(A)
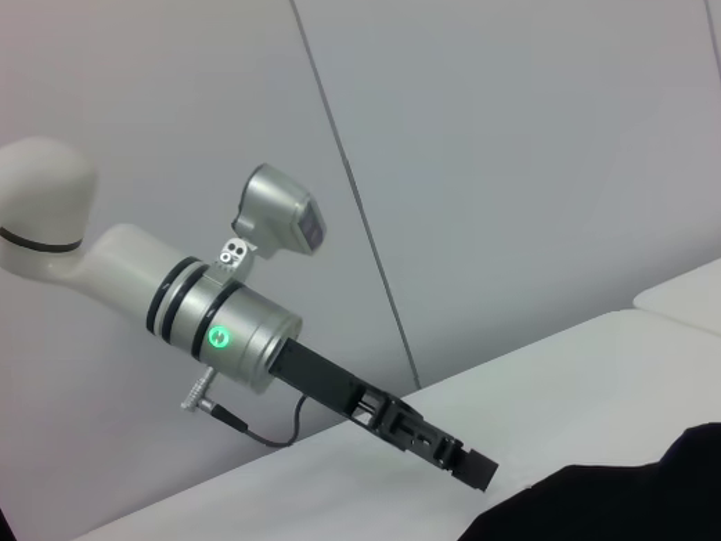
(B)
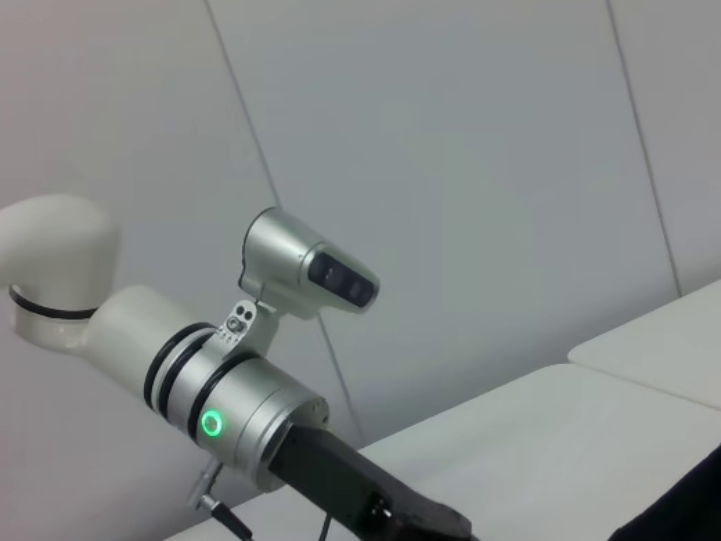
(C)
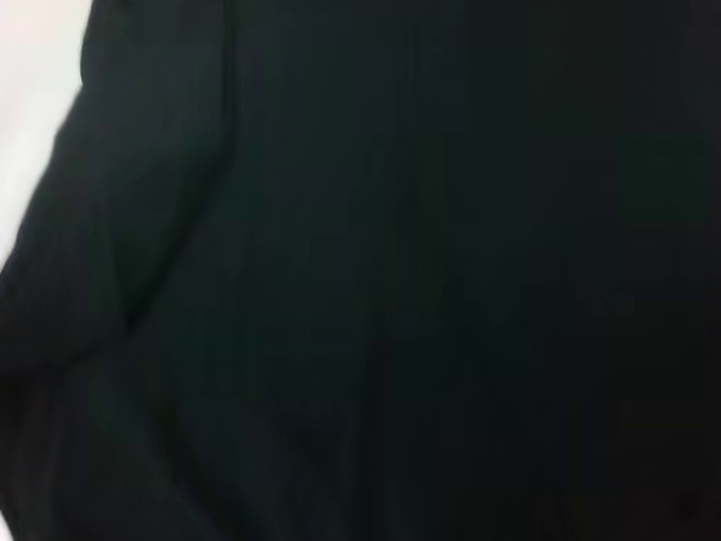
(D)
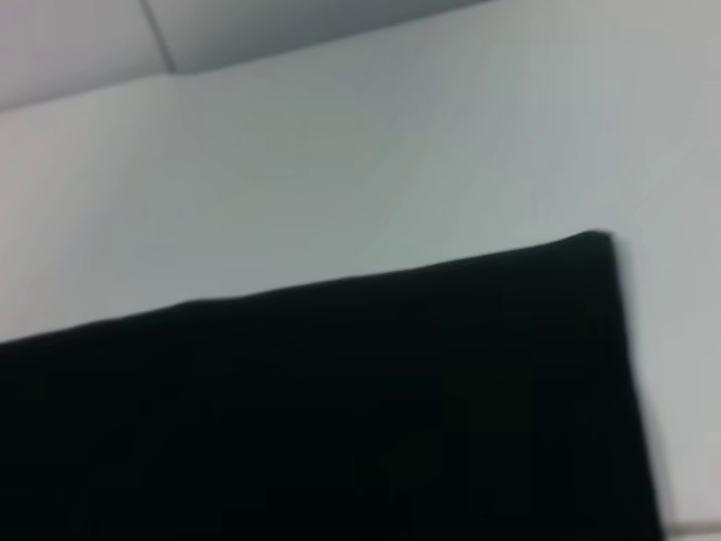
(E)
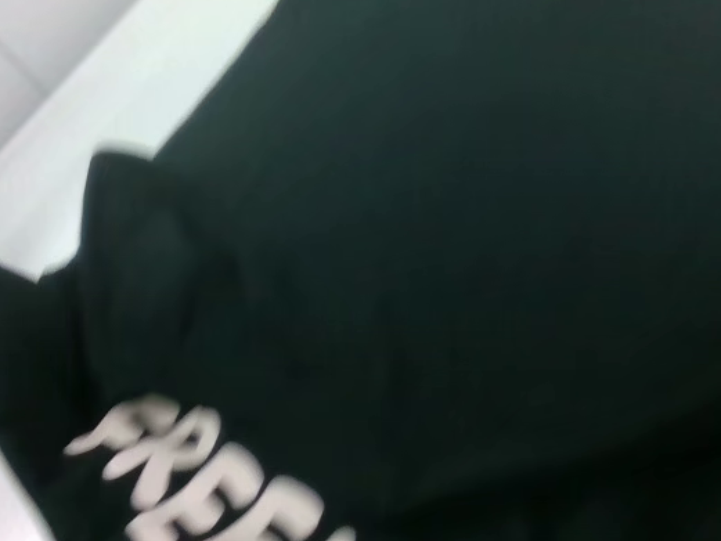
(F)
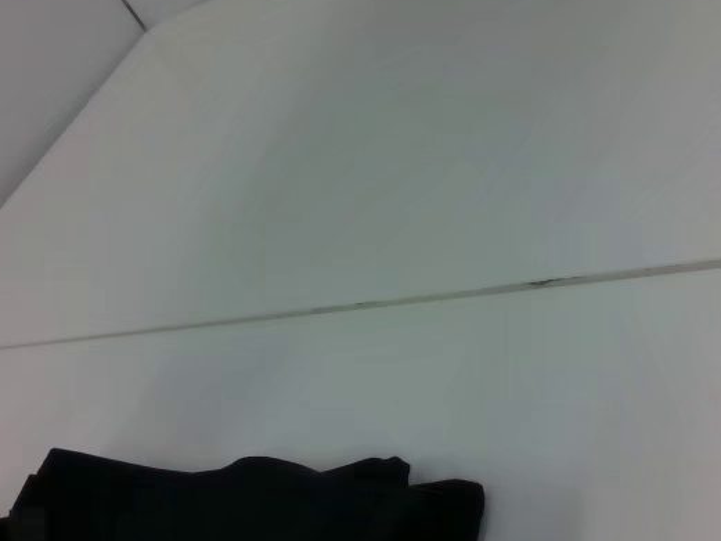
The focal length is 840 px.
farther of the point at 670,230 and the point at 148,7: the point at 148,7
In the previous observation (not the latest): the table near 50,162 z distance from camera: 77 cm
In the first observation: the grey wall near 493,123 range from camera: 85 cm
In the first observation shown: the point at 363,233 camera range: 84 cm
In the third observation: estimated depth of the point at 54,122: 52 cm
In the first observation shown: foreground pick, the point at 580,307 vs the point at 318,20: the point at 318,20
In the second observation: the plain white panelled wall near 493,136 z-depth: 88 cm
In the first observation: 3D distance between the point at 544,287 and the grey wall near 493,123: 18 cm
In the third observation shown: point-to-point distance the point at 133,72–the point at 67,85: 7 cm
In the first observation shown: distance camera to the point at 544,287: 90 cm
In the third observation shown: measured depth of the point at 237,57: 41 cm
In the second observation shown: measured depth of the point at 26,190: 77 cm
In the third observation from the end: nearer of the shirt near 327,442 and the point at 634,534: the point at 634,534
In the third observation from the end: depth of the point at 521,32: 72 cm
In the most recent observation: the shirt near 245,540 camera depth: 40 cm
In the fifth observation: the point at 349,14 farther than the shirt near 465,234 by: 21 cm
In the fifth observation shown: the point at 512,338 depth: 34 cm
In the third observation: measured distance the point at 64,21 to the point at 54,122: 8 cm
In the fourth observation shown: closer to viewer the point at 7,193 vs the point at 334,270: the point at 334,270
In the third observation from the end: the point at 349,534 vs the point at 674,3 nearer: the point at 349,534
